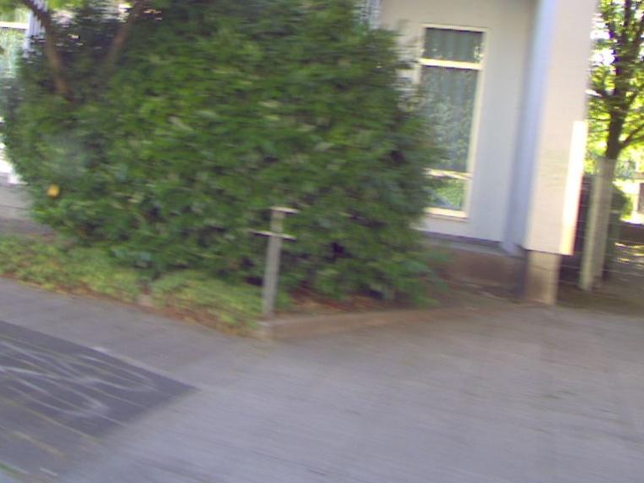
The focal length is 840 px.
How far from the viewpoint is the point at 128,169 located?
729 centimetres

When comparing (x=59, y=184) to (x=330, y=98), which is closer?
(x=330, y=98)

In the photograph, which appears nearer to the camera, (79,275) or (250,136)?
(250,136)

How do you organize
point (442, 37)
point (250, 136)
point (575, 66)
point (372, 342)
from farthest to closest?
point (442, 37) > point (575, 66) > point (372, 342) > point (250, 136)

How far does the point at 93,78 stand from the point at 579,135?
222 inches

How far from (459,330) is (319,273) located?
1.51 meters

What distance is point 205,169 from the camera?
283 inches

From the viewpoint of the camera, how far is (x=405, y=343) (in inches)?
301

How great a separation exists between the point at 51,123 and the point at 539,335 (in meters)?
5.11

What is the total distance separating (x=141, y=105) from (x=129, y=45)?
77cm

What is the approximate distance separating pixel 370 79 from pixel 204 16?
5.20 ft

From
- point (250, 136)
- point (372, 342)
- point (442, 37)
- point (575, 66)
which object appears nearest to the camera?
point (250, 136)

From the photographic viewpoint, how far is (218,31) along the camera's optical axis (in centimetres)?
743

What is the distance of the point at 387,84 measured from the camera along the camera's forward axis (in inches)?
302

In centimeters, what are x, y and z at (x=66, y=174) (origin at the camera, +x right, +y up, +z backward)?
(-249, 62, -789)

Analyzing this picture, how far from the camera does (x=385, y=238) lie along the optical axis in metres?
7.79

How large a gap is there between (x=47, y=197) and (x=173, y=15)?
2249 mm

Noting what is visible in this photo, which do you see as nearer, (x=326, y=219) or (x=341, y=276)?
(x=326, y=219)

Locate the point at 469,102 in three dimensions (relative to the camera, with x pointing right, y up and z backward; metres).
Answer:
(2.13, 2.00, -12.89)

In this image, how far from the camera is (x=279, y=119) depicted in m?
7.02

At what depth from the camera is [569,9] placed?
404 inches

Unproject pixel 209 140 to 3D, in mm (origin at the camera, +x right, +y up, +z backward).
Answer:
(-947, 823, -7024)

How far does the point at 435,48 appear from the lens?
12859 mm
